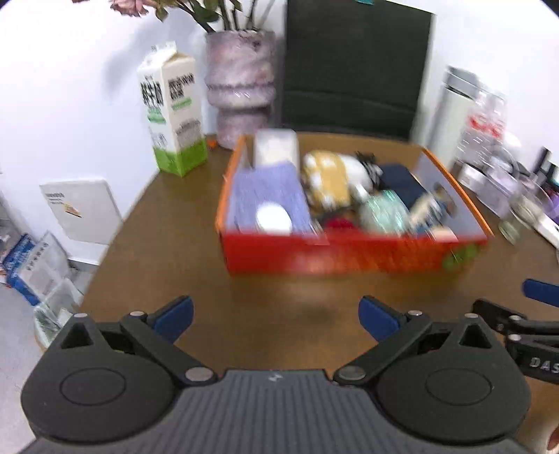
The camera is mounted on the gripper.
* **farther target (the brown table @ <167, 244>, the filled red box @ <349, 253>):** brown table
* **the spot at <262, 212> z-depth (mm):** 299
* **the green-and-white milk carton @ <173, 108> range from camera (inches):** 13.6
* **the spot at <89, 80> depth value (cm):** 46.5
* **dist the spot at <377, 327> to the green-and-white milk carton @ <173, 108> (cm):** 39.2
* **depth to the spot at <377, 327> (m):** 0.113
